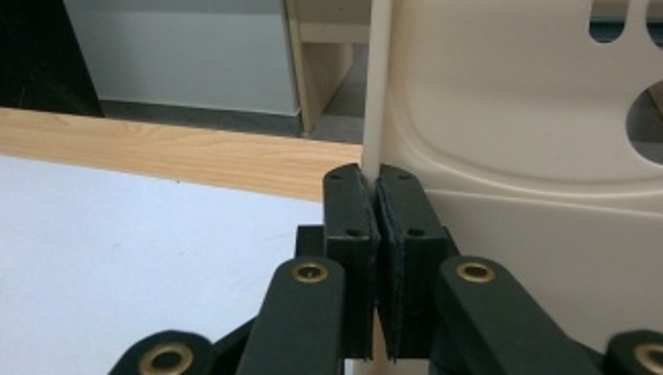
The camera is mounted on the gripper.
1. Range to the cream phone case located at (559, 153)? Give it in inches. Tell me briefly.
About 5.6 in.
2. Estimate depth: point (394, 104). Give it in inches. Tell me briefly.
Close to 6.0 in.
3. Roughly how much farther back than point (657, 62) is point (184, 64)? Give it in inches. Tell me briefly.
That's about 53.8 in.
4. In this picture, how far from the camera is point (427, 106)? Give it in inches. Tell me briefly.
The depth is 6.1 in.
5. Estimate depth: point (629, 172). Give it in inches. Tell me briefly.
Close to 5.4 in.
